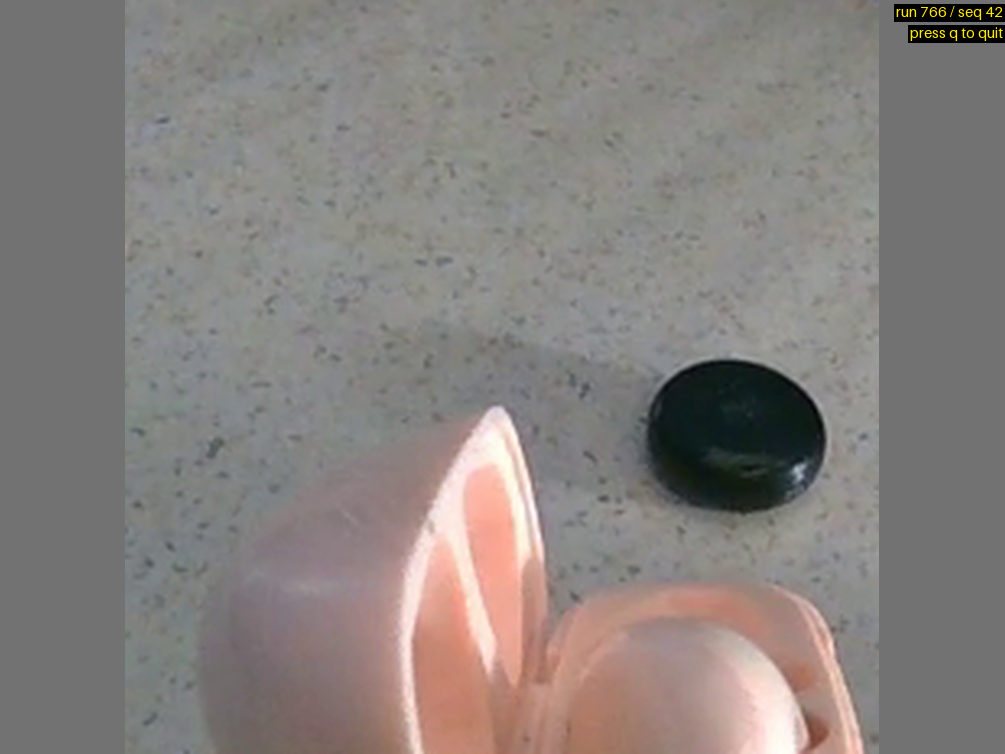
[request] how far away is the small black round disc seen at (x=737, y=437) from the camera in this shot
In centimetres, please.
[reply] 33.8 centimetres
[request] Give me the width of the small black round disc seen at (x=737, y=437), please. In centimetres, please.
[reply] 4.9 centimetres
